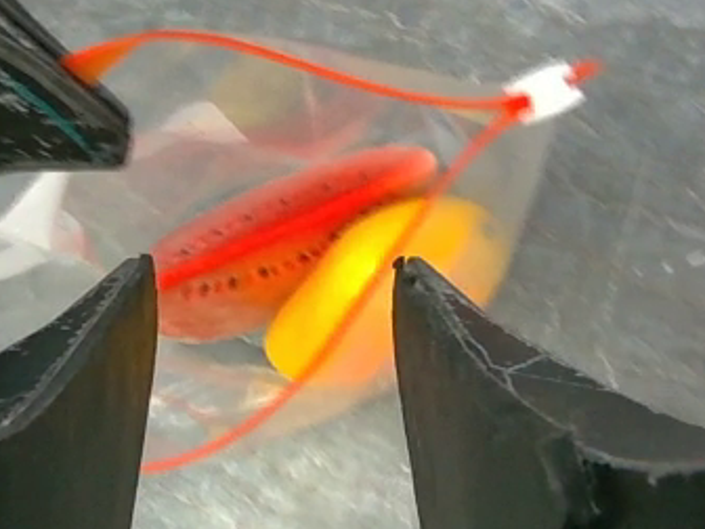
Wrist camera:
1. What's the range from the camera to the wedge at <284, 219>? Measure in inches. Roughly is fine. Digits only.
14
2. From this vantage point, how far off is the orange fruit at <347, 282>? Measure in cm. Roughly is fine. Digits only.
34
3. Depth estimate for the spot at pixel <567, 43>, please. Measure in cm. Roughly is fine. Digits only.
42
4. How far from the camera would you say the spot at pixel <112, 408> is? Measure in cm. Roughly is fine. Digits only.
11
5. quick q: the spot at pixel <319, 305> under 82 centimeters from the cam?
yes
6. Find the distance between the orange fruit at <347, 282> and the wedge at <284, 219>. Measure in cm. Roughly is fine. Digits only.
4
